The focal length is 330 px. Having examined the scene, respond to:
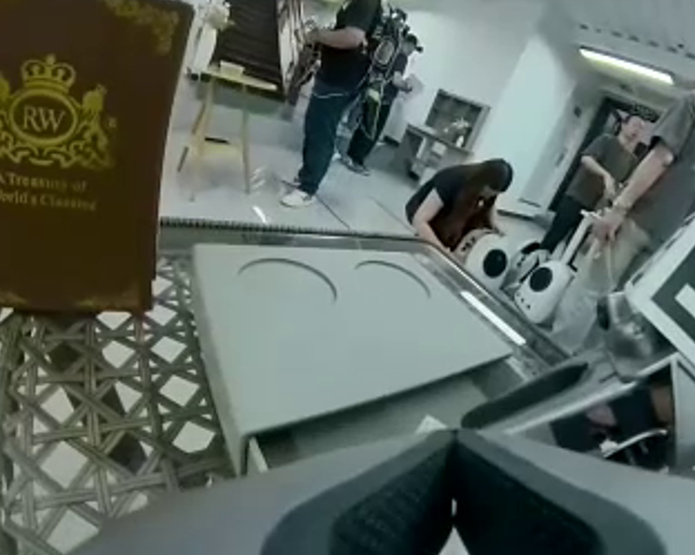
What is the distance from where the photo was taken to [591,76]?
3438mm

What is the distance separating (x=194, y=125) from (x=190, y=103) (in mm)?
1314

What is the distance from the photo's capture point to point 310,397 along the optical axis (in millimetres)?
197

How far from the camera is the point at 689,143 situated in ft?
2.54

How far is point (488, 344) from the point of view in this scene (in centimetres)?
29.4

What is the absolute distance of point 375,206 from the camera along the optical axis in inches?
115.70

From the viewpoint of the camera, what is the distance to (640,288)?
0.341ft

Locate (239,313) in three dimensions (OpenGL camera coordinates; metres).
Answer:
(-0.075, -0.024, -0.238)

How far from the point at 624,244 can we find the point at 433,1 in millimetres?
4695

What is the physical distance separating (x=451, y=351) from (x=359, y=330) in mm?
80

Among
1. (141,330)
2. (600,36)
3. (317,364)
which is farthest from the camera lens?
(600,36)

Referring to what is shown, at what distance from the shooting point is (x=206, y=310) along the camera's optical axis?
23.2 cm

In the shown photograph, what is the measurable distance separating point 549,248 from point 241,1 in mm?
5996

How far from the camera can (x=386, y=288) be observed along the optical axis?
0.33 m

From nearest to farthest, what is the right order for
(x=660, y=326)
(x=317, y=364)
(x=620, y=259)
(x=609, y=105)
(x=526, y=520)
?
(x=526, y=520), (x=660, y=326), (x=317, y=364), (x=620, y=259), (x=609, y=105)

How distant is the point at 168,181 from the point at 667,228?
266.0 cm

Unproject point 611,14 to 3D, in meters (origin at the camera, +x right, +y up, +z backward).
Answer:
(2.590, 2.901, -2.261)

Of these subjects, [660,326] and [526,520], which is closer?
[526,520]

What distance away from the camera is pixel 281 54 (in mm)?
5337

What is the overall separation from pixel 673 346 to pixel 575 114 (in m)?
5.32

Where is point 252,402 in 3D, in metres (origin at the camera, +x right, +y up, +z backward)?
(-0.053, -0.066, -0.182)

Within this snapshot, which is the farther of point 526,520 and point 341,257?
point 341,257

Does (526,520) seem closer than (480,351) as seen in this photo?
Yes
